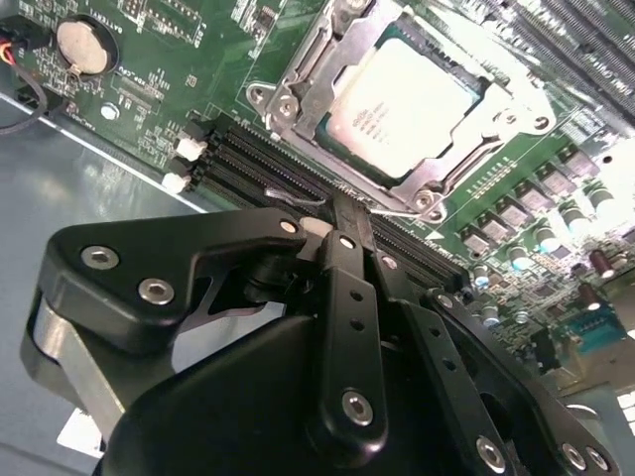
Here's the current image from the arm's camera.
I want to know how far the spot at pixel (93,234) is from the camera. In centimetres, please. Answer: Around 7.7 cm.
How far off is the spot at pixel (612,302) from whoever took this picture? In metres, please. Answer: The depth is 0.184 m.
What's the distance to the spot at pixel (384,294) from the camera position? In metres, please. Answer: The camera is 0.112 m from the spot at pixel (384,294).
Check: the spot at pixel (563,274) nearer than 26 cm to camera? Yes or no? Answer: Yes.
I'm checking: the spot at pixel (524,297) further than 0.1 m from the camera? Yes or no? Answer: Yes.
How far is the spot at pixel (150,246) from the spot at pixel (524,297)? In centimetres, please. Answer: approx 19.4 cm
